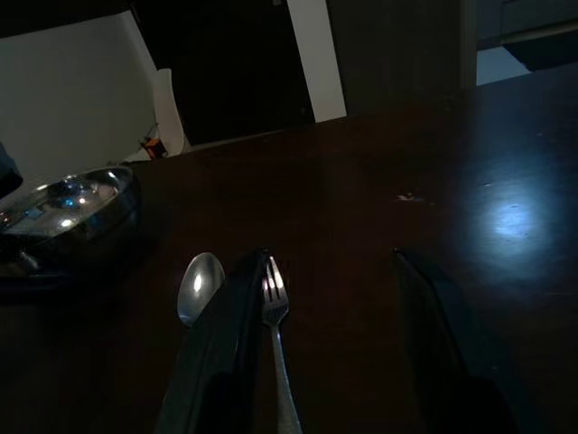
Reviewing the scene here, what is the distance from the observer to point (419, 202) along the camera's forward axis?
0.901 feet

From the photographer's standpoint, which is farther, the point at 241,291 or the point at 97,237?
the point at 97,237

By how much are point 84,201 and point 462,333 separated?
0.374m

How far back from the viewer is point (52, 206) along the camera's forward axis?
1.157ft

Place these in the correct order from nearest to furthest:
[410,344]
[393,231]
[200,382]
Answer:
[200,382]
[410,344]
[393,231]

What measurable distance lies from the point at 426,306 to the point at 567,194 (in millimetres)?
224

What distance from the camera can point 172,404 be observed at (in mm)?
62

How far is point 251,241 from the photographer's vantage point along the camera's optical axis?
0.290 metres

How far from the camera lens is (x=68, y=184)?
378 millimetres

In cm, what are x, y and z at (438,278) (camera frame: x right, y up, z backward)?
(3.5, -1.5, -8.5)

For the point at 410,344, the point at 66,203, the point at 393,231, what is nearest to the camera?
the point at 410,344

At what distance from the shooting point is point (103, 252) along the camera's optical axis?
0.288 meters

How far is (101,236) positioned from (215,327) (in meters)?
0.247

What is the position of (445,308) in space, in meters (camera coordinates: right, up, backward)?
(0.032, -0.019, -0.074)

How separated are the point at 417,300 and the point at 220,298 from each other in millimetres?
45

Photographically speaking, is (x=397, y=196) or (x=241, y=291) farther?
(x=397, y=196)

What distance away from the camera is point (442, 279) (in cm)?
8.5

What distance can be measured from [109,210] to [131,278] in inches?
2.23

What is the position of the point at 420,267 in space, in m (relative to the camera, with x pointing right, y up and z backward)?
(0.034, -0.014, -0.095)

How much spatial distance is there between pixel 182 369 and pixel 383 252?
18.7 centimetres

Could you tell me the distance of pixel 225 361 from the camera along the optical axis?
66 millimetres

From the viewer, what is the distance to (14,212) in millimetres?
339

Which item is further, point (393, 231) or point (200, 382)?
point (393, 231)
